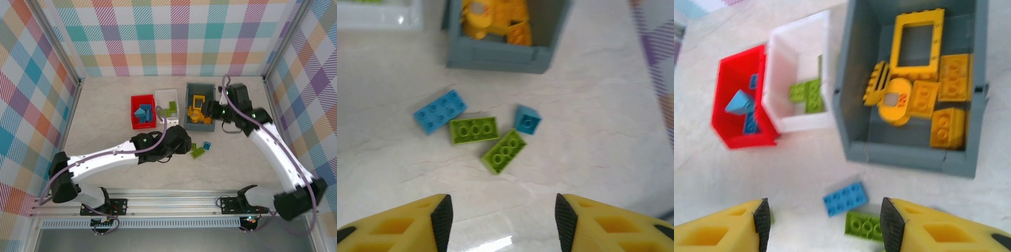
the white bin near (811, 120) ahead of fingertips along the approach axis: 27.2 cm.
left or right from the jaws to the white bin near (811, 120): Left.
